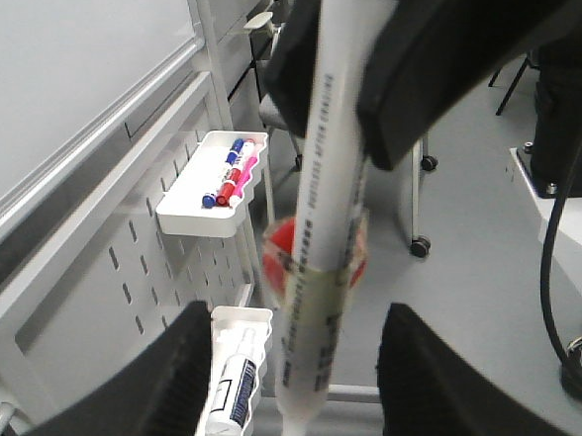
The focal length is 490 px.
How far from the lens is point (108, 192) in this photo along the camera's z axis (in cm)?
41.2

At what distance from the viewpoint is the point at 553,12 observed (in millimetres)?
117

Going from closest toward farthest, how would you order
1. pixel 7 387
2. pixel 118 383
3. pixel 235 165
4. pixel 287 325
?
pixel 118 383, pixel 287 325, pixel 7 387, pixel 235 165

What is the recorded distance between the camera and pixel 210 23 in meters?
0.628

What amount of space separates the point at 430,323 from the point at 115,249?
1.021 metres

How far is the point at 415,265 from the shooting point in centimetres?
147.3

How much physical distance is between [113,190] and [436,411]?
385 millimetres

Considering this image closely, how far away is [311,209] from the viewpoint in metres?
0.111

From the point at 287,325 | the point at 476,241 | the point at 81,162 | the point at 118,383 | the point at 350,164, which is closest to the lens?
the point at 118,383

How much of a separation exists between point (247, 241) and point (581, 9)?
721 mm

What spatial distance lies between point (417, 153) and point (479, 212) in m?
0.373

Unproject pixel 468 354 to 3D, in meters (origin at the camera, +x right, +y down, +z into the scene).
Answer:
(0.431, 0.330, 1.201)

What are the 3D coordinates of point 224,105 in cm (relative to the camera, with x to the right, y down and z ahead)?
(-9.7, -16.3, 70.2)

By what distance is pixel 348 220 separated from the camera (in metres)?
0.112

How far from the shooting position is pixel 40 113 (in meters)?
0.337

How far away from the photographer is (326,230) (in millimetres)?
111

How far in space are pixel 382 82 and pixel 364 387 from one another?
39.78 inches

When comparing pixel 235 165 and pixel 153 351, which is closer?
pixel 153 351

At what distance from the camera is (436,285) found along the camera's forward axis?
1.400 meters

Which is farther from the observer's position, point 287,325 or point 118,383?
point 287,325

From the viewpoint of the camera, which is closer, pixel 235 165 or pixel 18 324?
pixel 18 324

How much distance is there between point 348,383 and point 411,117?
3.755ft

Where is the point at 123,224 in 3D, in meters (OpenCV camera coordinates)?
(-0.155, 0.006, 0.457)
